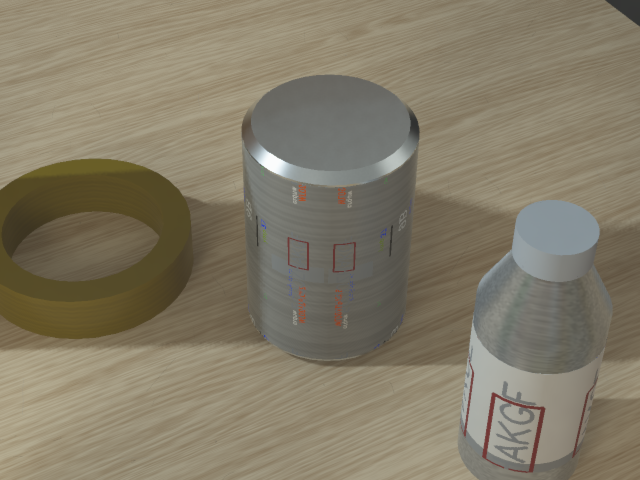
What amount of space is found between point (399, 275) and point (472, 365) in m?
0.073

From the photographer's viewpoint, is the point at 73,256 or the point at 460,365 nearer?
the point at 460,365

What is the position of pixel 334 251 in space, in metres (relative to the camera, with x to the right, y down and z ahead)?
(0.006, 0.005, 0.535)

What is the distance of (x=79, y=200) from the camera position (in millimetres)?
652

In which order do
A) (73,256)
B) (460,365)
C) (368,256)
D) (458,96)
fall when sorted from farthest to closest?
1. (458,96)
2. (73,256)
3. (460,365)
4. (368,256)

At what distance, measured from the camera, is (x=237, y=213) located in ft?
2.162

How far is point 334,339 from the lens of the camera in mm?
570

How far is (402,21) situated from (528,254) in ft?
1.180

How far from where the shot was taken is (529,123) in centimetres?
71.8

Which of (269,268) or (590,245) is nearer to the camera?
(590,245)

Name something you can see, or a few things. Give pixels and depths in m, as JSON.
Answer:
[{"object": "bottle", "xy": [535, 349], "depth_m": 0.473}, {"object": "can", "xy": [328, 214], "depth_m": 0.521}]

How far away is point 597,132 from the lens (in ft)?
2.337

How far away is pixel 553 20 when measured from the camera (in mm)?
796

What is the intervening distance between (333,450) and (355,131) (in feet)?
0.441

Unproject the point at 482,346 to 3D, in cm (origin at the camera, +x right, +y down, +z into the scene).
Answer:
(6.2, 4.0, 49.2)

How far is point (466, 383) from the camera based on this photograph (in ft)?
1.709

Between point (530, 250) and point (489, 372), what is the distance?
0.194 ft

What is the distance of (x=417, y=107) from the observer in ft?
2.387
